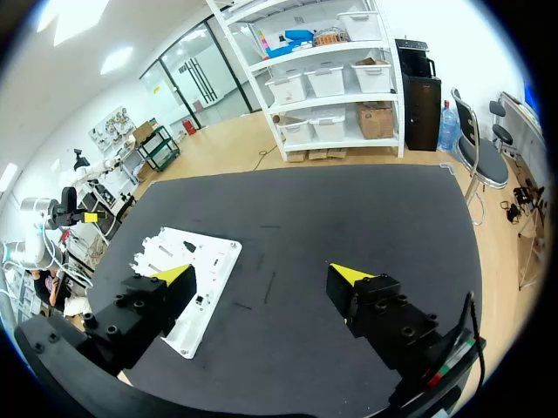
Say the depth of the spot at [313, 133].
=> ~1.50 m.
Say the depth of the spot at [262, 276].
=> ~0.30 m.
Say the depth of the spot at [207, 91].
=> ~2.93 m.
Say the depth of the spot at [211, 144].
=> ~2.68 m.
Say the depth of the spot at [187, 136].
=> ~3.64 m.
